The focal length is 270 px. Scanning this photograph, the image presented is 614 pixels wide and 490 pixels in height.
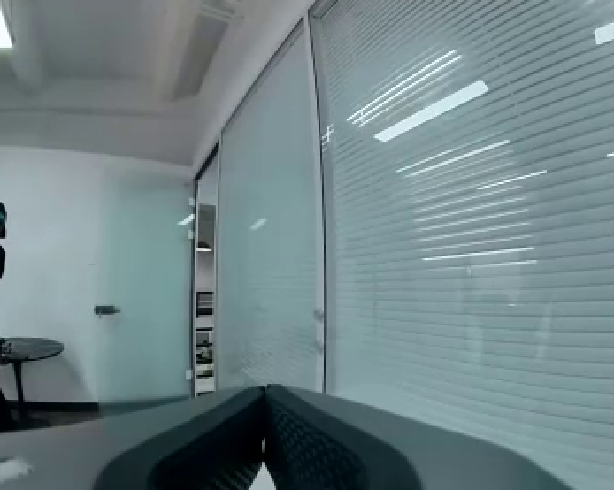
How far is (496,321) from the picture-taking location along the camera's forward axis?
0.430 metres

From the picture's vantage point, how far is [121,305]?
7.007ft

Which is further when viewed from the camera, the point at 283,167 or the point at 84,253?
the point at 84,253

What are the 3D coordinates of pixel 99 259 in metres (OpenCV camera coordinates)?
(-1.958, 0.115, 2.096)

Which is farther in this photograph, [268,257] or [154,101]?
[154,101]

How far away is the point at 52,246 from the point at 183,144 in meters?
1.808

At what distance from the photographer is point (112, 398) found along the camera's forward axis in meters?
1.933

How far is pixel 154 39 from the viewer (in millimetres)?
2069

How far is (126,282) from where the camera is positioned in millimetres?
2201

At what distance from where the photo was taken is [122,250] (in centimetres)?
223.0

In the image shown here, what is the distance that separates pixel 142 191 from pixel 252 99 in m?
1.683

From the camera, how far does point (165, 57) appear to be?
2.150 meters

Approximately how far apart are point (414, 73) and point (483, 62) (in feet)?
0.599

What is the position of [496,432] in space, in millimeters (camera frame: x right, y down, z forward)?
(359, 333, 379)

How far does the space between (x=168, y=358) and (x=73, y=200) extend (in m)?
1.859

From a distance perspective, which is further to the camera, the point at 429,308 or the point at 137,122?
the point at 137,122

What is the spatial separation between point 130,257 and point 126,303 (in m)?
0.453

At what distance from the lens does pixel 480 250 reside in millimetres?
471

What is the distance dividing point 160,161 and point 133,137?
428mm

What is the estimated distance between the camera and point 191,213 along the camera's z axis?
2.694 metres

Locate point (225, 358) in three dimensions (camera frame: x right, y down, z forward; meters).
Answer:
(-0.478, 0.680, 1.464)

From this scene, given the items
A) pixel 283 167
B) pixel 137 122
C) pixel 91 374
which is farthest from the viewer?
pixel 137 122

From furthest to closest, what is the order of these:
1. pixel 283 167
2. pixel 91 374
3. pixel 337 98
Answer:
1. pixel 91 374
2. pixel 283 167
3. pixel 337 98
